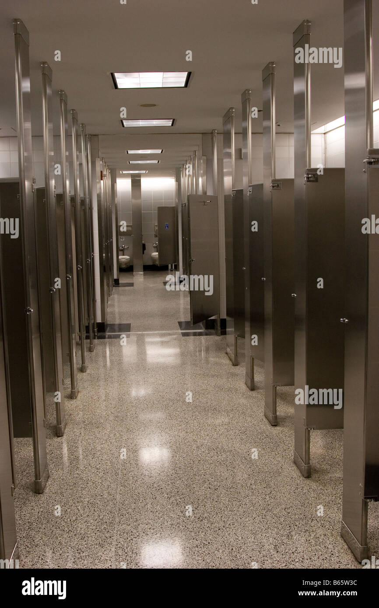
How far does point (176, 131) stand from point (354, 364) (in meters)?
5.89

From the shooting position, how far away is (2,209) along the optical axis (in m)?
3.28

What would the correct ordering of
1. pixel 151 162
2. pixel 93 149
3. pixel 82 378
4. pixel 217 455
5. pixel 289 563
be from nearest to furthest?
pixel 289 563 → pixel 217 455 → pixel 82 378 → pixel 93 149 → pixel 151 162

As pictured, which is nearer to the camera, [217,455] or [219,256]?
[217,455]

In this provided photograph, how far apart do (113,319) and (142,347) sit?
2285mm

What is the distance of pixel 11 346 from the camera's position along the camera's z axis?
3480 millimetres

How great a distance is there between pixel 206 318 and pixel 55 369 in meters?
3.36

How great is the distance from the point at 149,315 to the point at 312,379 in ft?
20.8

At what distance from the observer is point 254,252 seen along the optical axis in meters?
5.25

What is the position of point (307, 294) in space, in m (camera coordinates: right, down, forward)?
(0.78, -0.06, 3.50)

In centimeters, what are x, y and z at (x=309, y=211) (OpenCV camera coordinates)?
(77, -59, 342)

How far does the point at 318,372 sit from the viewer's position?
357 cm

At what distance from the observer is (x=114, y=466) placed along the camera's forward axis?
12.3 feet

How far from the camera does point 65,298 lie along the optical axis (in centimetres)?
519

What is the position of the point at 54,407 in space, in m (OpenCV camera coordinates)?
(-1.24, 0.96, 4.92)

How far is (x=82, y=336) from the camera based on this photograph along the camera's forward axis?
19.2 ft

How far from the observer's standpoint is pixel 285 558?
263 cm

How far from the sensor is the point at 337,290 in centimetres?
352

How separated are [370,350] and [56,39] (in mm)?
2951

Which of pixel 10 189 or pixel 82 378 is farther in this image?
pixel 82 378

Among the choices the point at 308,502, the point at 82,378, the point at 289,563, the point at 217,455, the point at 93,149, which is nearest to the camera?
the point at 289,563

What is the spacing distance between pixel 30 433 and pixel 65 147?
2661mm

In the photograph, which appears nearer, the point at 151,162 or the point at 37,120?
the point at 37,120
